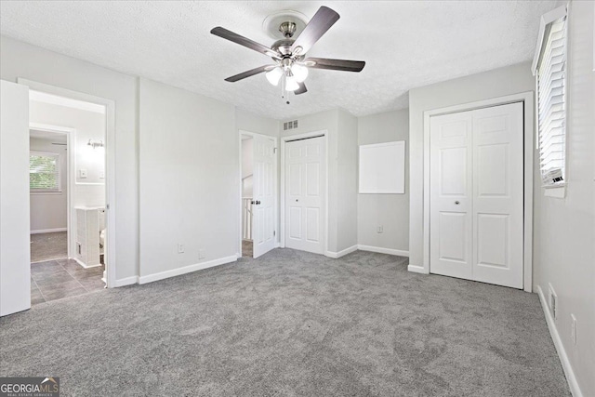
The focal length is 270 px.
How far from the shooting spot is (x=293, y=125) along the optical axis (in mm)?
5020

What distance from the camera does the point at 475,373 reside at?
1.63m

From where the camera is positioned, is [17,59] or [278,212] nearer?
[17,59]

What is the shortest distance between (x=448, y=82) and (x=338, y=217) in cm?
244

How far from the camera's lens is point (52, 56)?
104 inches

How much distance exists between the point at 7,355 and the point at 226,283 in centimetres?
179

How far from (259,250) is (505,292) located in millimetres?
3309

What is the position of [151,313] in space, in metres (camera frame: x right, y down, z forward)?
(-1.31, 1.03, 2.43)

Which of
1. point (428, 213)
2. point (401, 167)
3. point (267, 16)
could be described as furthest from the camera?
point (401, 167)

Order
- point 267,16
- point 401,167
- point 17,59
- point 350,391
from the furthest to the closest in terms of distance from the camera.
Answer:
1. point 401,167
2. point 17,59
3. point 267,16
4. point 350,391

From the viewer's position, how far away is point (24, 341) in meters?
1.96

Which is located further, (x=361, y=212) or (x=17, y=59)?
(x=361, y=212)

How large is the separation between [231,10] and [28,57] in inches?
81.0

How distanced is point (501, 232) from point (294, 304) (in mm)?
2483

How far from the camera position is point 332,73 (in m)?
3.16

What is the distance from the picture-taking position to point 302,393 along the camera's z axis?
147 centimetres

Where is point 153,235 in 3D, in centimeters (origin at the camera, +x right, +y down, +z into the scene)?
(-177, 46, 336)

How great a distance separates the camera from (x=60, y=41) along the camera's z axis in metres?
2.47

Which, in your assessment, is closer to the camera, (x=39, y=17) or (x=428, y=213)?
(x=39, y=17)

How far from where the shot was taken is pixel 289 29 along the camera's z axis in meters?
2.19

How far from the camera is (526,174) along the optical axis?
294cm

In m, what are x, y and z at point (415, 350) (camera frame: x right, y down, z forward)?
(0.81, 1.04, 1.87)

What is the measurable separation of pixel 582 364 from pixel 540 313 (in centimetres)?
130
